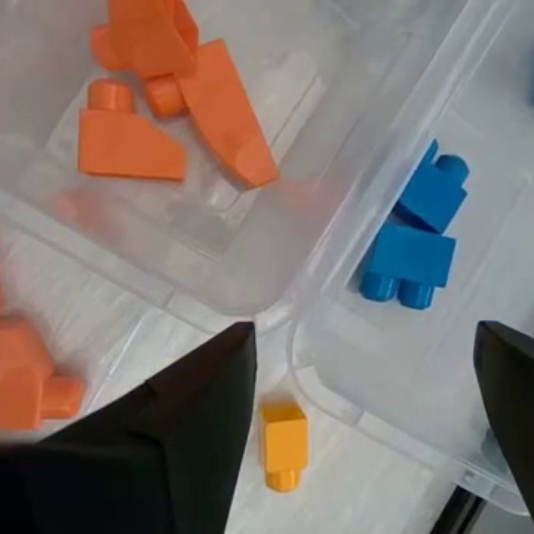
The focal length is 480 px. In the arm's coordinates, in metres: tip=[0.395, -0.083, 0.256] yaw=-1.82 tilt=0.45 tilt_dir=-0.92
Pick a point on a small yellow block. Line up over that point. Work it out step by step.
Small yellow block: at (285, 442)
Spot straight below the gripper: (264, 304)
Offset right in the image ≈ 0.037 m
Offset up in the image ≈ -0.110 m
Image right, in the arm's axes = (cos(yaw), sin(yaw)) = (cos(-1.82), sin(-1.82)) = (-0.247, -0.969)
Image up, in the arm's axes = (-sin(yaw), cos(yaw)) = (0.969, -0.247)
Move = offset right × image right + offset up × image up = 0.037 × (-0.247, -0.969) + (-0.110) × (0.969, -0.247) = (-0.116, -0.009) m
Goal = tip + move = (0.395, -0.083) + (-0.116, -0.009) = (0.279, -0.092) m
Length of the move = √((-0.116)² + (-0.009)²) = 0.116 m
Lined up before moving (within 0.02 m)? 0.116 ≥ 0.02, so no
